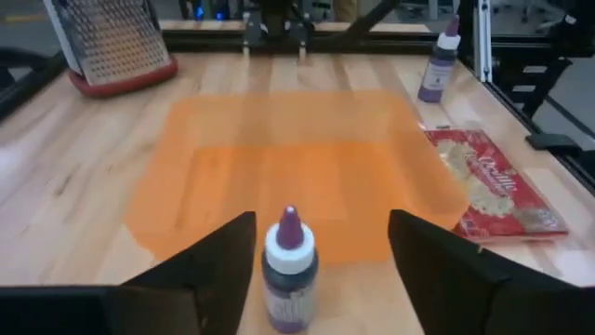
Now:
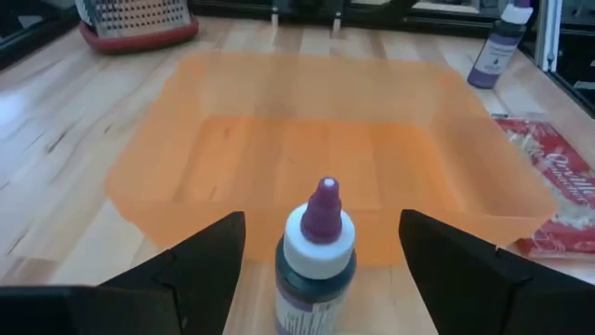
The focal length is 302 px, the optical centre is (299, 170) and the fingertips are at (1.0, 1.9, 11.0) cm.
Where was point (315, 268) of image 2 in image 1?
[288, 267]
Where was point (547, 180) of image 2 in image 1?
[477, 179]
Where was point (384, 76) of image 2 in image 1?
[343, 105]
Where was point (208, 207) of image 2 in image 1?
[206, 228]
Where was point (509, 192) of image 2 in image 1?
[441, 194]
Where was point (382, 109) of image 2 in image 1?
[344, 130]
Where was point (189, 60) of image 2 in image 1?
[179, 105]
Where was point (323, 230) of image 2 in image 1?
[290, 241]
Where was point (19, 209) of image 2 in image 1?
[42, 248]
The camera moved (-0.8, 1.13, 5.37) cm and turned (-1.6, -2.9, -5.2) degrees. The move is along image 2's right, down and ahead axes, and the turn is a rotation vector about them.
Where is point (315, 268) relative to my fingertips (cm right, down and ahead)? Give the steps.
Same point in image 1: (288, 267)
Lens distortion: small
Without the rotation = (288, 267) rotated by (1.6, 2.9, 5.2) degrees = (295, 257)
Disparity in x = 295 - 315 = -20 px
Pixels from centre = 295 - 299 = -4 px
Depth = (focal length * move right - pixels from centre * move ahead) / disparity = (302 * (-0.8) - (-4) * 5.37) / (-20) = (-241.6 - (-21.48)) / (-20) = -220.12 / (-20) = 11.0 cm
Right of the camera = (x - centre x) * depth / focal length = (315 - 299) * 11.0 / 302 = 0.6 cm
Down from the camera = (y - centre y) * depth / focal length = (268 - 170) * 11.0 / 302 = 3.6 cm
From the fingertips = (right, down, depth) - fingertips = (0.6, 3.6, 11.0) - (1.0, 1.9, 11.0) = (-0.4, 1.7, 0.0) cm
Between the fingers? maybe
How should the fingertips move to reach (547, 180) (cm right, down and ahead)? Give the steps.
Same point in image 1: (477, 179)
Lens distortion: small
Without the rotation = (477, 179) rotated by (1.6, 2.9, 5.2) degrees = (497, 188)
Disparity in x = 497 - 547 = -50 px
Pixels from centre = 497 - 299 = 198 px
Depth = (focal length * move right - pixels from centre * move ahead) / disparity = (302 * (-0.8) - 198 * 5.37) / (-50) = (-241.6 - 1063.26) / (-50) = -1304.86 / (-50) = 26.1 cm
Right of the camera: about 21.7 cm
Down from the camera: about 0.8 cm
From the fingertips = (right, down, depth) - fingertips = (21.7, 0.8, 26.1) - (1.0, 1.9, 11.0) = (20.7, -1.1, 15.1) cm
Between the fingers? no
